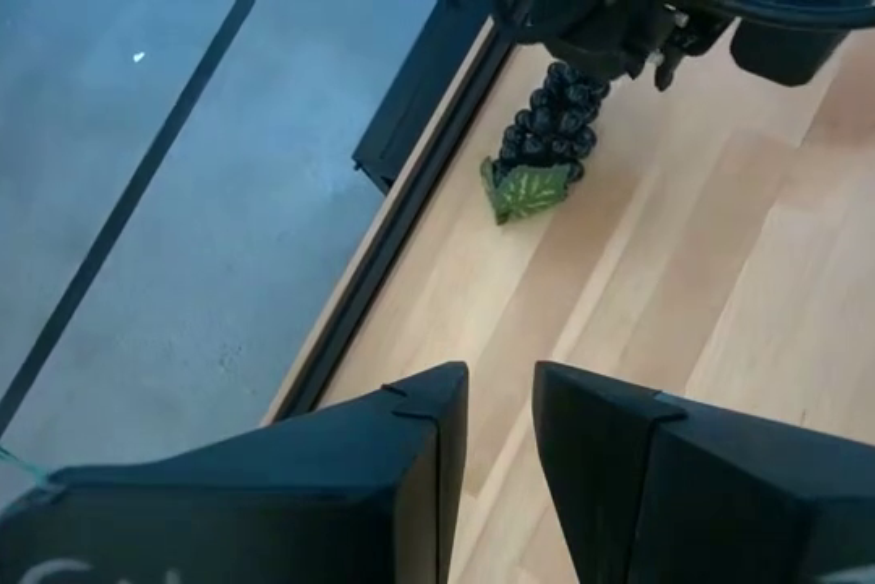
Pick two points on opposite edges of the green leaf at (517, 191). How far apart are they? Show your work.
Actual size ≈ 6.1 cm
Edges: (485, 190), (566, 194)
Apparent size = √((566 − 485)² + (194 − 190)²) = 81 px
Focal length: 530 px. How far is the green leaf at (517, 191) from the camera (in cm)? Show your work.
Depth = focal length × actual size ÷ apparent size = 530 × 6.1 ÷ 81 = 39.9 cm
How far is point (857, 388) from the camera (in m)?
0.34
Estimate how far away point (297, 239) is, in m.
1.35
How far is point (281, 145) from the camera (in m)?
1.44
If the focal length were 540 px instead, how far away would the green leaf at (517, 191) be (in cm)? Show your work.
Depth = focal length × actual size ÷ apparent size = 540 × 6.1 ÷ 81 = 40.7 cm
